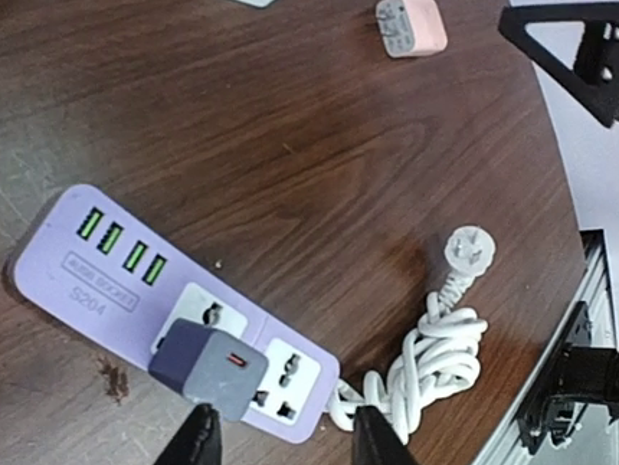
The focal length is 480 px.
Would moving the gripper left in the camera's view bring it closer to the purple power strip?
yes
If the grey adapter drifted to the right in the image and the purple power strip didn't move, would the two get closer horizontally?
no
